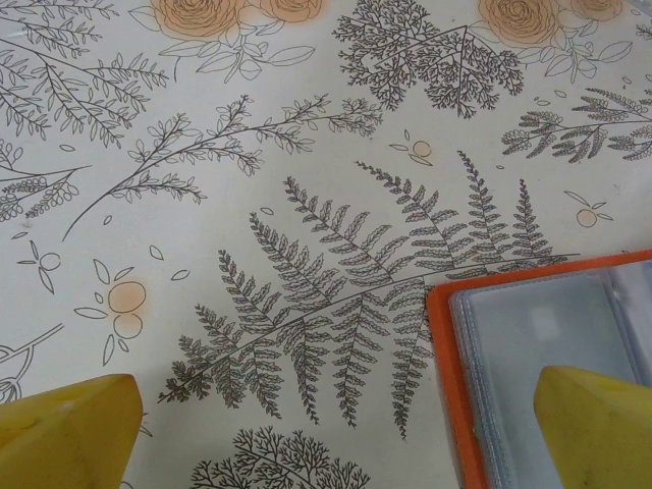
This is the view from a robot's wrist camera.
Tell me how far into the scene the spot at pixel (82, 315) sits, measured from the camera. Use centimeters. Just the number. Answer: 13.6
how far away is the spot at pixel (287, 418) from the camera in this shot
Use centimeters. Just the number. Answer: 13.4
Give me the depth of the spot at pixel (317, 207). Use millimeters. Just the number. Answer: 153
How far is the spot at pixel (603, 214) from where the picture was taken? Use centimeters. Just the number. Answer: 16.3
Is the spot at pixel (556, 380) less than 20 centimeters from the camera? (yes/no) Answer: Yes.
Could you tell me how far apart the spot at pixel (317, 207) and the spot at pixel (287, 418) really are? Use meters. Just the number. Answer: 0.076
